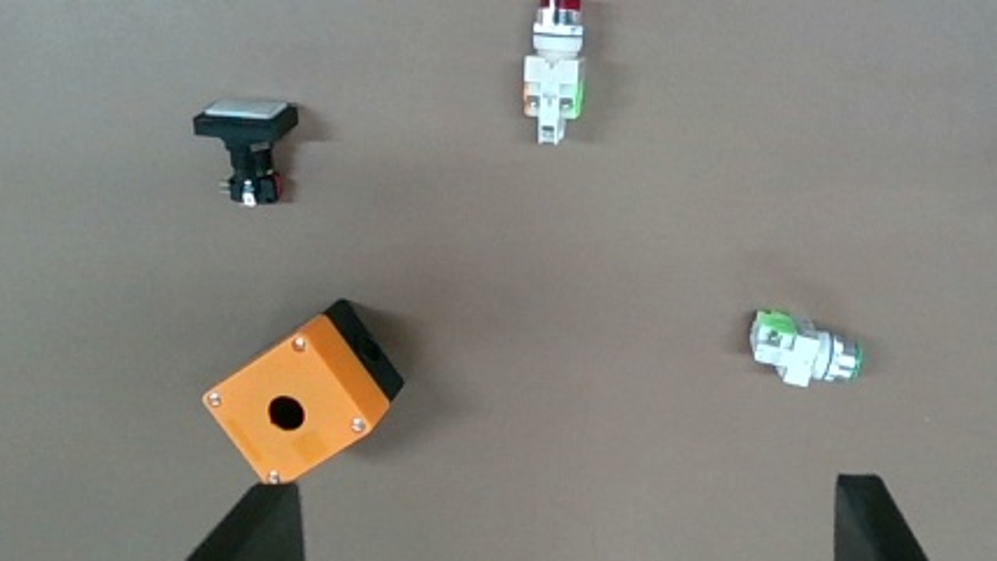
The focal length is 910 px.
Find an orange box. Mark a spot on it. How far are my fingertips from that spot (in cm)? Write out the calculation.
Where the fingertips would meet: pixel (574, 500), depth: about 16.4 cm
Orange box: pixel (303, 394), depth: about 51.8 cm
Ahead = object depth - fingertip depth = 51.8 - 16.4 = 35.4 cm
Right of the fingertips: about -17.8 cm
Down from the fingertips: about 7.4 cm
Total distance = sqrt(ahead^2 + right^2 + down^2) = sqrt(35.4^2 + (-17.8)^2 + 7.4^2) = 40.3 cm
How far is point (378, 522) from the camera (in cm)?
60.4
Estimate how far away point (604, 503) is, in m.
0.591
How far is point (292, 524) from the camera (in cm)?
14.5
